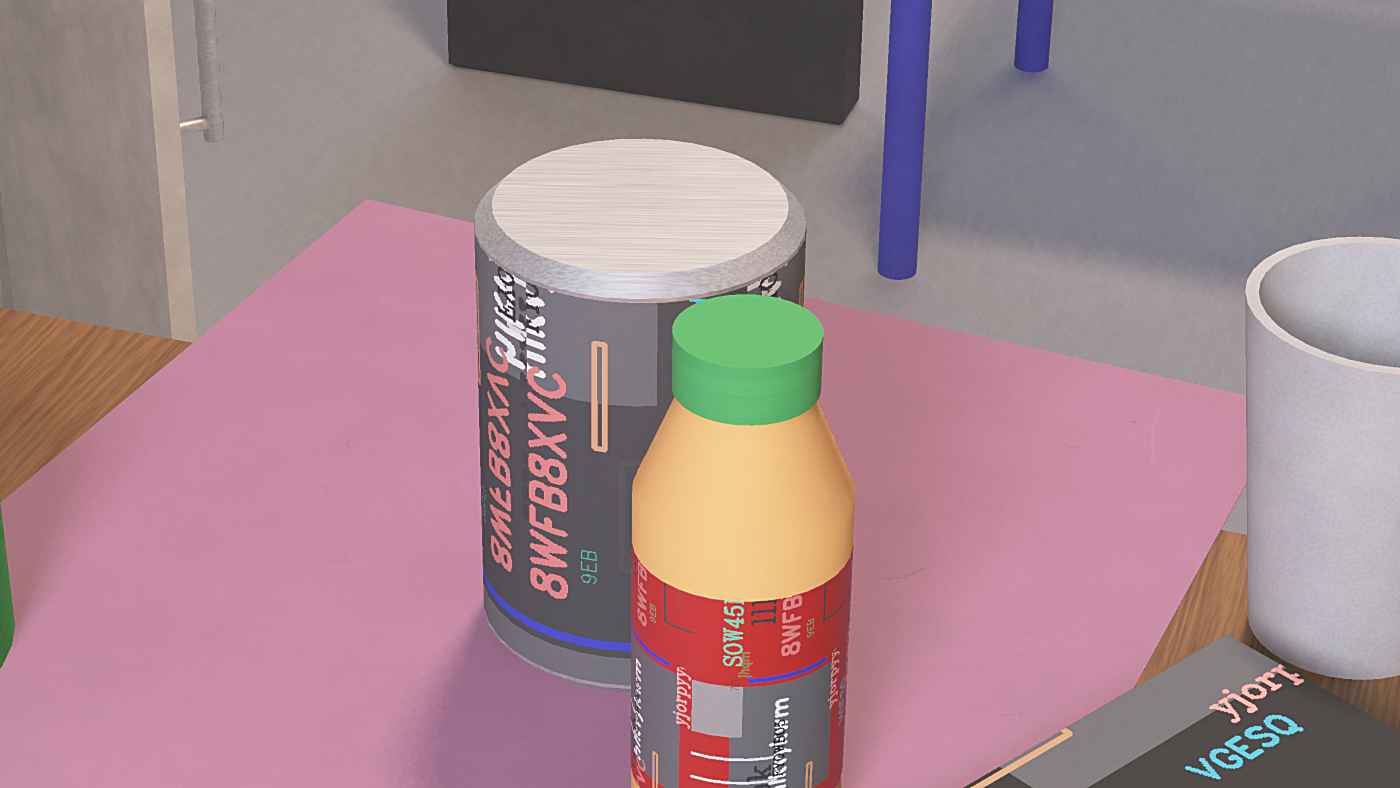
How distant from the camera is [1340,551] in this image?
694mm

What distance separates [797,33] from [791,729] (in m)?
1.754

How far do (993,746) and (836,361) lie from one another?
0.579 ft

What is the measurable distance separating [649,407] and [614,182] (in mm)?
57

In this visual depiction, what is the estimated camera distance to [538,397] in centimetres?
66.9

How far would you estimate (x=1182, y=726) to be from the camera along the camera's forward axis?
2.160 feet

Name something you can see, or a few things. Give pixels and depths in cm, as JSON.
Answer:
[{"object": "bottle", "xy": [741, 560], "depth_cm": 60.5}]

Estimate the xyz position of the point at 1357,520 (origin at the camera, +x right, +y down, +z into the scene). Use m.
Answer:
(0.148, 0.029, 0.687)

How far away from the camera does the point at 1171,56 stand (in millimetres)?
2502

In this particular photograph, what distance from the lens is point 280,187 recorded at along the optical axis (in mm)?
2272

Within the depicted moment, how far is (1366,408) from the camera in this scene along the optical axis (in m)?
0.669

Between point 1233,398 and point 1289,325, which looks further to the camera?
point 1233,398

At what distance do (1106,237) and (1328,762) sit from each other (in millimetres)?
1595

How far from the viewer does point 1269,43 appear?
2.527 metres

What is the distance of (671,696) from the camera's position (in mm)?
628

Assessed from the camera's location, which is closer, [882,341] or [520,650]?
[520,650]

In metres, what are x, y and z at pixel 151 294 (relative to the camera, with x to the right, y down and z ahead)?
(-0.294, -0.053, 1.634)

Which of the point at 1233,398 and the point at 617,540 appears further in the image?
the point at 1233,398
